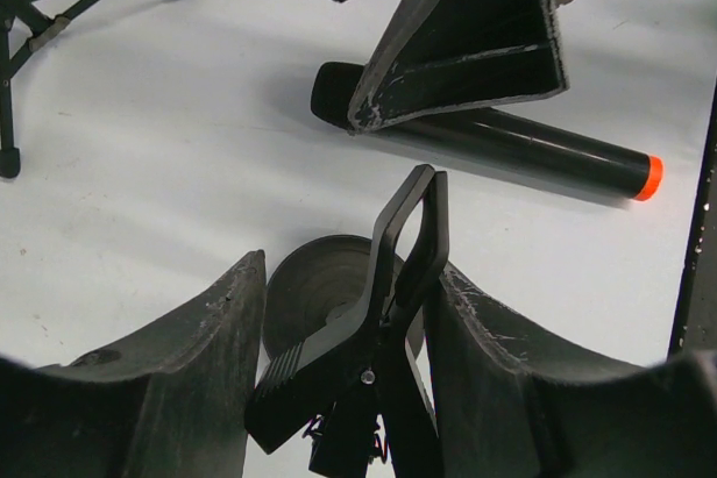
Operator: Give the along-axis distance from the fingertip plane to the tripod leg at (x=8, y=155). Answer in a sentence.
Robot: Looking down the gripper's axis, the fingertips are behind the tripod leg at (x=8, y=155) by 171 mm.
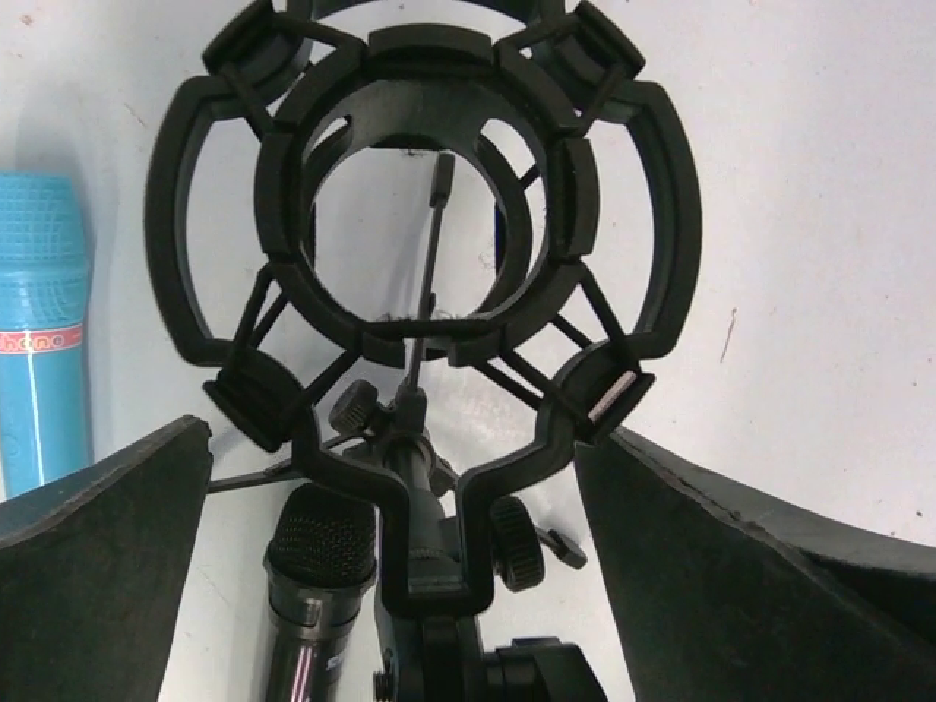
Operator: Give the along-axis distance from the fingertip plane to the light-blue microphone at (x=28, y=263). Answer in a sentence.
Robot: Looking down the gripper's axis, the fingertips are behind the light-blue microphone at (x=28, y=263) by 97 mm.
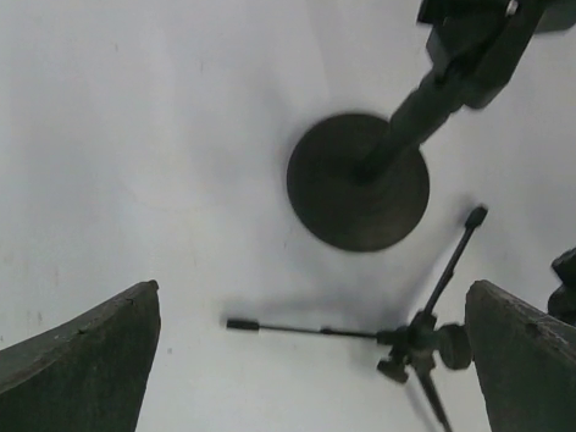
Operator: Give the along-axis distance from the fingertip plane to the black tripod stand at (x=419, y=338). Answer in a sentence.
Robot: Looking down the gripper's axis, the fingertips are behind the black tripod stand at (x=419, y=338) by 84 mm.
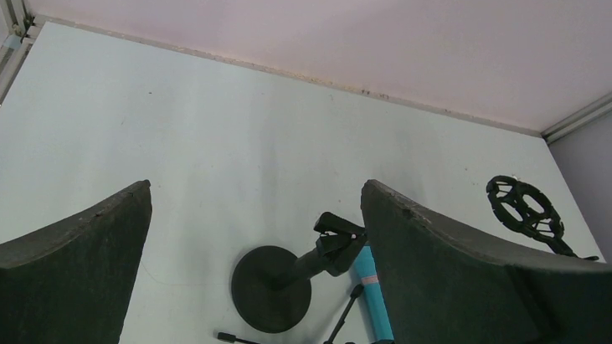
Operator: Give the along-axis distance from the fingertip plane to the clip stand at (x=270, y=284). Answer in a sentence.
Robot: Looking down the gripper's axis, the fingertips are behind the clip stand at (x=270, y=284) by 80 mm.
